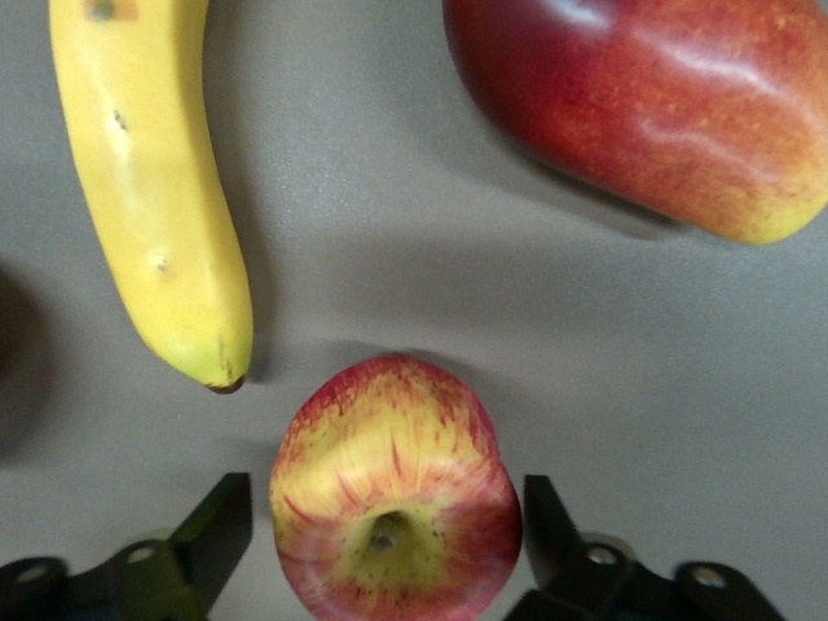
- distance, fingertips to the apple at <395, 489> (metres): 0.052
